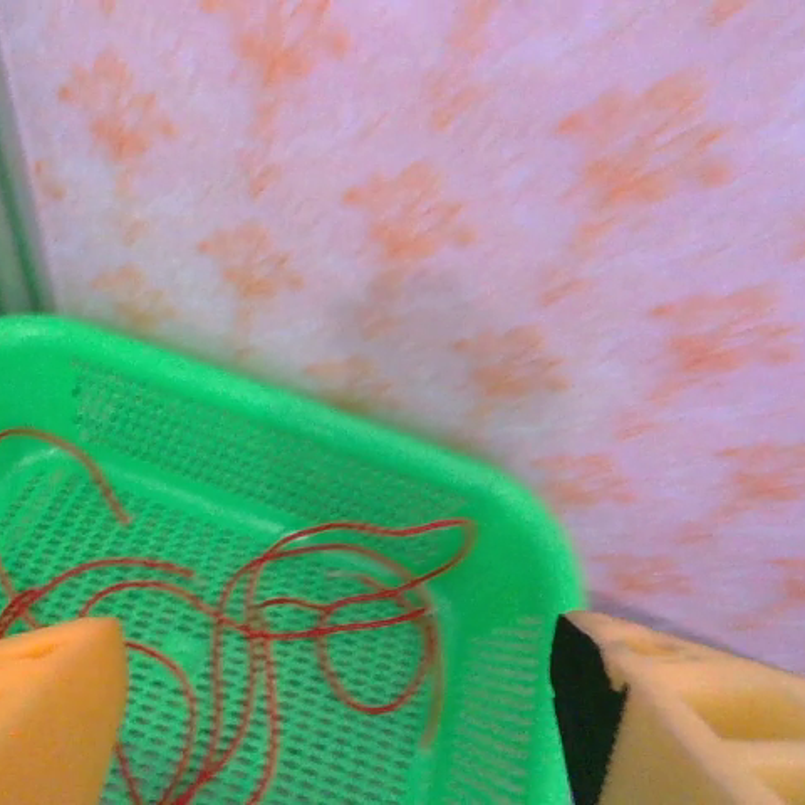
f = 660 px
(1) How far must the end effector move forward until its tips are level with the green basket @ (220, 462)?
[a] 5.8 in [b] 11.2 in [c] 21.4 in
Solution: [b] 11.2 in
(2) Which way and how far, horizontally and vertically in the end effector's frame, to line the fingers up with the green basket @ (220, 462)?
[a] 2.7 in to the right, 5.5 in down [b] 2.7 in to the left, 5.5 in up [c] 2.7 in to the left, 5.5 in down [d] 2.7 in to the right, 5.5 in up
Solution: [c] 2.7 in to the left, 5.5 in down
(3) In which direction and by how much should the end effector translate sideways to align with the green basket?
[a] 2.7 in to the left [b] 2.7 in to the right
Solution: [a] 2.7 in to the left
